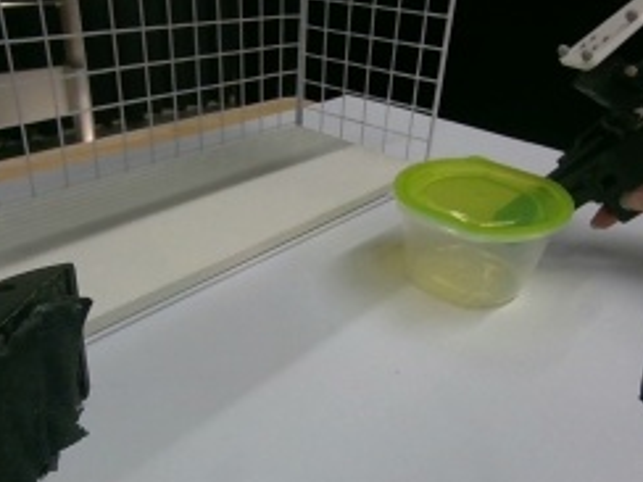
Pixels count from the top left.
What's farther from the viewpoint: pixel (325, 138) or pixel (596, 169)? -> Pixel (325, 138)
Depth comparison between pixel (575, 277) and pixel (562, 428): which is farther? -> Pixel (575, 277)
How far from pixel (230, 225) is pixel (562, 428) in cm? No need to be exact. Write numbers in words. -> Twenty-four centimetres
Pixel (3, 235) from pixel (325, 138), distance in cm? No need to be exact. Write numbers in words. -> Thirty-two centimetres
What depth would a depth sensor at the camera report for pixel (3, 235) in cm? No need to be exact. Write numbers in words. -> Thirty-five centimetres
